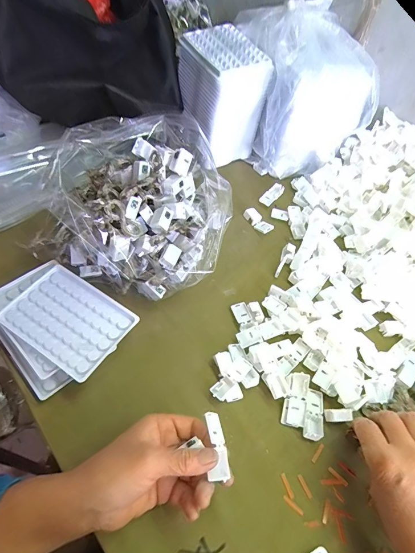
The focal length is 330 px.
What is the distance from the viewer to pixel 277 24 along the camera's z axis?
0.507m

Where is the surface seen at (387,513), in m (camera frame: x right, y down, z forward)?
(0.143, 0.188, 0.260)

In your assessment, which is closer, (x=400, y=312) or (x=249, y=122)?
(x=400, y=312)

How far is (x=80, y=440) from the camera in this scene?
1.078 ft

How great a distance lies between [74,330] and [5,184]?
0.935 feet

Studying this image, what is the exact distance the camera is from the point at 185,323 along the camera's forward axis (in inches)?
16.30

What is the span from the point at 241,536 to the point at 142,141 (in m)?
0.413

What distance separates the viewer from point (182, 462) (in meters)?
0.268

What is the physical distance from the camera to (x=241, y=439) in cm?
34.0

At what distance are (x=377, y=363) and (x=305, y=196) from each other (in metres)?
0.285

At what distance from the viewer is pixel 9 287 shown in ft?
1.279

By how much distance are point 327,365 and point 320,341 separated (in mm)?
32

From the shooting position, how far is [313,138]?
0.552 metres

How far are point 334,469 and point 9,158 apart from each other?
60.3cm

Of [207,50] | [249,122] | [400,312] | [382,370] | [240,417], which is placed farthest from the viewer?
[249,122]

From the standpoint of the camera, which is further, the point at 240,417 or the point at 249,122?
the point at 249,122

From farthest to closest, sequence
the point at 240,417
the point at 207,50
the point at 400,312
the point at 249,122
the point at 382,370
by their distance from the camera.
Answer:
1. the point at 249,122
2. the point at 207,50
3. the point at 400,312
4. the point at 382,370
5. the point at 240,417

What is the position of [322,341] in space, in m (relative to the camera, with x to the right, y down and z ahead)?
(0.139, 0.079, 0.404)

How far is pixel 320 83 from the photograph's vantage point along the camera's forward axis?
0.488 meters

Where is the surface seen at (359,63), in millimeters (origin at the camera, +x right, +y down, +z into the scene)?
(212, -296, 485)

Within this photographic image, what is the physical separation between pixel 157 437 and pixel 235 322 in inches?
7.00

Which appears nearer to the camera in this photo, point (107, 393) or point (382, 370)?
point (107, 393)

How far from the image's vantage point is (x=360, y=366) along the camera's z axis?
394 mm
